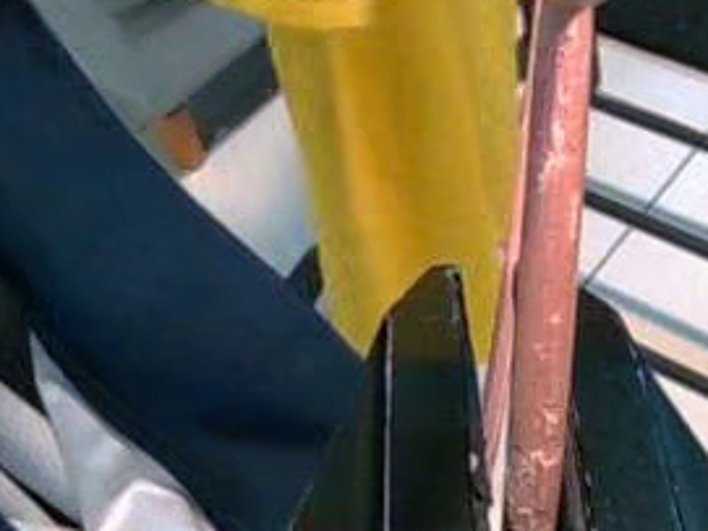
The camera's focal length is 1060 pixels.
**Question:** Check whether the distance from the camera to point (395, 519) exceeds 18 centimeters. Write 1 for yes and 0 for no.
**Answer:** 0

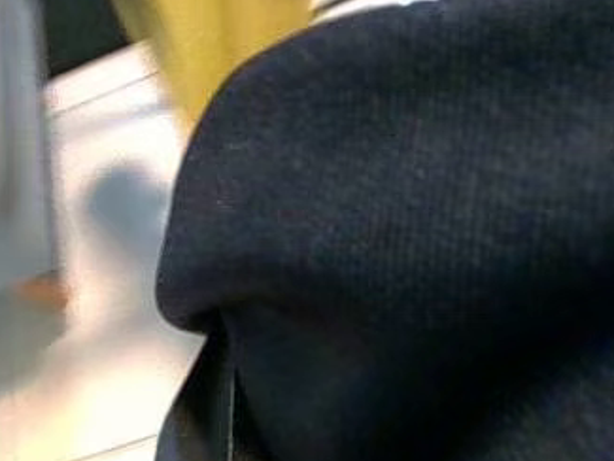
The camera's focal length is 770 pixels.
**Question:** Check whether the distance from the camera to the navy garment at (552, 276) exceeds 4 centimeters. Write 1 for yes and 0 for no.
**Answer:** 1

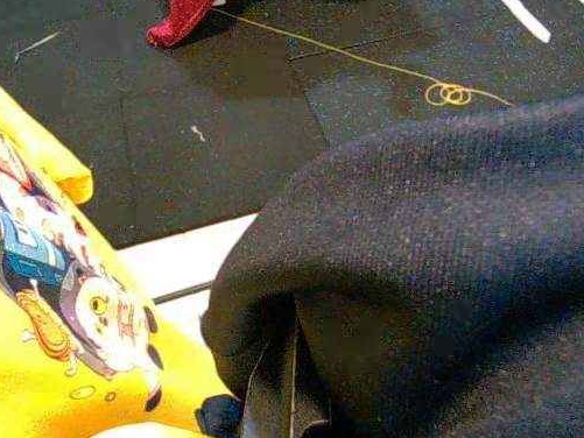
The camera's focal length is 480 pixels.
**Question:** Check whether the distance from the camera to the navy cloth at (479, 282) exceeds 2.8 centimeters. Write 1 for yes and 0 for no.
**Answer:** 1

